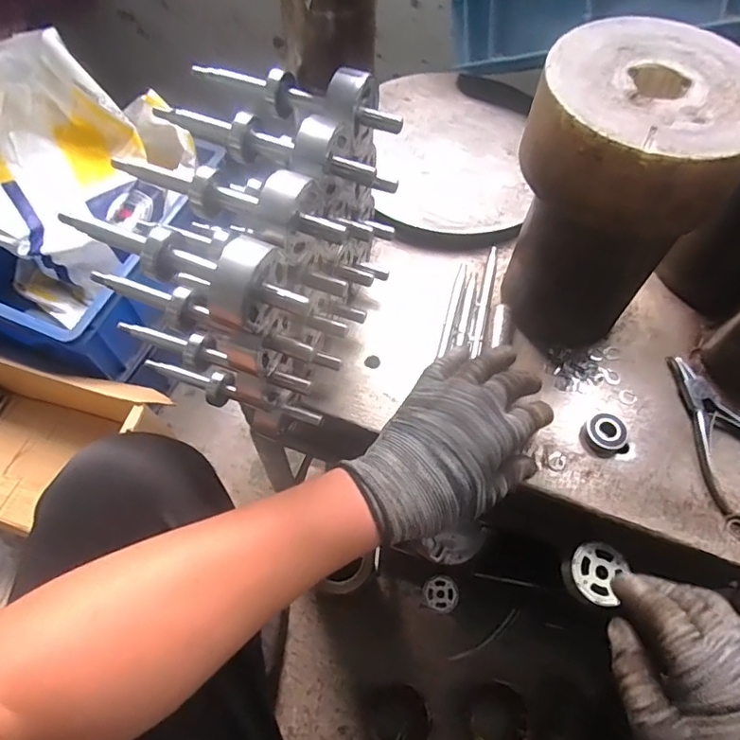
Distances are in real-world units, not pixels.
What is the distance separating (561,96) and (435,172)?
10.40 inches

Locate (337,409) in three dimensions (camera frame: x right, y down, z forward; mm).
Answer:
(-28, 34, 467)

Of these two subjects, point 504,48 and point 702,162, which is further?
point 504,48

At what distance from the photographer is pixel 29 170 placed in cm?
81.9

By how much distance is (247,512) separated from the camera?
36.6 cm

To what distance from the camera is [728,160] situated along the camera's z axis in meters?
0.316

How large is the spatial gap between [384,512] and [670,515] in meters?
0.238

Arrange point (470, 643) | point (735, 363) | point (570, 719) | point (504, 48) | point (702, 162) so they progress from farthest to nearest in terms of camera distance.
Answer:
1. point (470, 643)
2. point (570, 719)
3. point (504, 48)
4. point (735, 363)
5. point (702, 162)

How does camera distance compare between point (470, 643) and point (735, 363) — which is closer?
point (735, 363)

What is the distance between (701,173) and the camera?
1.048 ft

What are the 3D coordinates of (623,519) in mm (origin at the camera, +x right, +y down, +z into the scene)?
(202, 119, 428)

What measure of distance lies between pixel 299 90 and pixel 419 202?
0.694ft

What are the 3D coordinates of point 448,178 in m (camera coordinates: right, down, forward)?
(0.085, -0.209, 0.587)

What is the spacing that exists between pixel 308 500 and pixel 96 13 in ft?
3.753

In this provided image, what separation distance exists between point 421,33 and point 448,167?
47.5 cm

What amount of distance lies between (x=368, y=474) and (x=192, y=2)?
3.408 feet

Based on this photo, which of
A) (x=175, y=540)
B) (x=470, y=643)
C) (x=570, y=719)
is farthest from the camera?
(x=470, y=643)

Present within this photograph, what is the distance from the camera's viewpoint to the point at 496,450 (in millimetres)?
384

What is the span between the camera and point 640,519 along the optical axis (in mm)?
427

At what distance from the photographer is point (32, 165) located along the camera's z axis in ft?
2.680

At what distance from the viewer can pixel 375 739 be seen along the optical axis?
685 millimetres

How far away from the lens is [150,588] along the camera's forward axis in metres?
0.319

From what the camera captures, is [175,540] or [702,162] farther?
[175,540]
